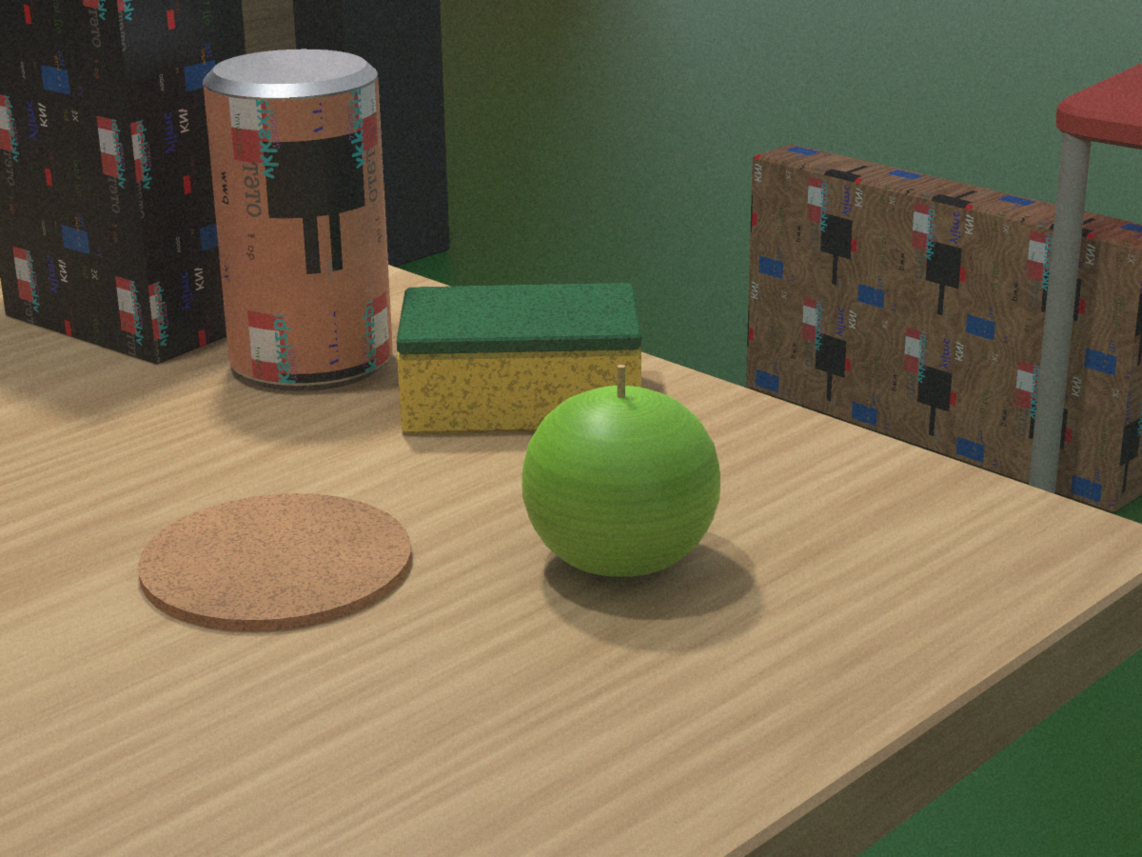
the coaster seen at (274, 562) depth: 596 mm
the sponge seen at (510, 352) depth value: 683 mm
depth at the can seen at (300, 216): 702 mm
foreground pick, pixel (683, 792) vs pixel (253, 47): Pixel (683, 792)
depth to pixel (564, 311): 703 mm
